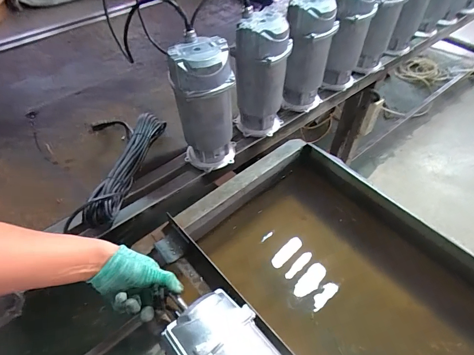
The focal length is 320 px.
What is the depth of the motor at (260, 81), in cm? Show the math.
Endpoints: (263, 8), (263, 137)
Real size ≈ 32.8 cm
Apparent size = 137 - 8 = 129 px
Distance = focal length × real size / apparent size = 320 × 32.8 / 129 = 81.4 cm
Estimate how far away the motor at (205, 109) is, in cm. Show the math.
Endpoints: (192, 30), (220, 168)
Real size ≈ 32.6 cm
Apparent size = √((220 - 192)² + (168 - 30)²) = 141 px
Distance = focal length × real size / apparent size = 320 × 32.6 / 141 = 74.0 cm
